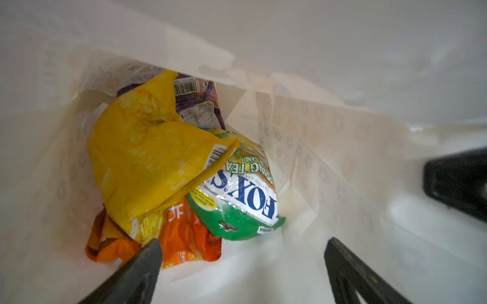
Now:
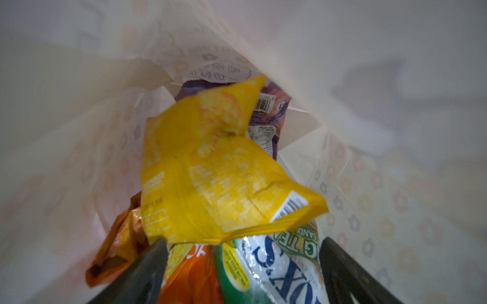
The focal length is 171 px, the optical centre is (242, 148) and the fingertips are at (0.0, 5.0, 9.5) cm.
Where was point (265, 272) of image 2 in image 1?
[223, 190]
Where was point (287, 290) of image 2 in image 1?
[242, 196]
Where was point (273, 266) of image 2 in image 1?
[227, 184]
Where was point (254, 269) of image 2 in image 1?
[215, 192]
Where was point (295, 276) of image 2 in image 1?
[245, 184]
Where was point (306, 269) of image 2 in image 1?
[251, 178]
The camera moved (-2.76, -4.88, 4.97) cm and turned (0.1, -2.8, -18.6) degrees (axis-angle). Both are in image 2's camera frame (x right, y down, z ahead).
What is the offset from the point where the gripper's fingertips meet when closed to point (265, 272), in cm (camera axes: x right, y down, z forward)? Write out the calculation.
Match in image 1: (223, 190)
Lens distortion: small
Without the rotation = (223, 190) rotated by (-0.1, 2.8, 18.6) degrees = (219, 183)
Disparity in y = 183 − 272 = -89 px
Pixels from centre = 183 − 148 = 35 px
Depth = (focal length × move down − pixels from centre × move ahead) / disparity = (171 × (-4.88) − 35 × 4.97) / (-89) = (-834.48 − 173.95) / (-89) = -1008.43 / (-89) = 11.3 cm
Right of the camera ≈ 1.5 cm
Down from the camera ≈ 7.7 cm
Offset = (right, down, depth) − fingertips = (1.5, 7.7, 11.3) − (0.0, 5.0, 9.5) = (1.5, 2.7, 1.8) cm
Between the fingers? no
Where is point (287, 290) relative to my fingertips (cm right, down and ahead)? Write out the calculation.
Match in image 1: (242, 196)
Lens distortion: small
Without the rotation = (242, 196) rotated by (-0.1, 2.8, 18.6) degrees = (235, 195)
Disparity in y = 195 − 290 = -95 px
Pixels from centre = 195 − 148 = 47 px
Depth = (focal length × move down − pixels from centre × move ahead) / disparity = (171 × (-4.88) − 47 × 4.97) / (-95) = (-834.48 − 233.59) / (-95) = -1068.07 / (-95) = 11.2 cm
Right of the camera ≈ 3.0 cm
Down from the camera ≈ 8.7 cm
Offset = (right, down, depth) − fingertips = (3.0, 8.7, 11.2) − (0.0, 5.0, 9.5) = (3.0, 3.7, 1.7) cm
Between the fingers? no
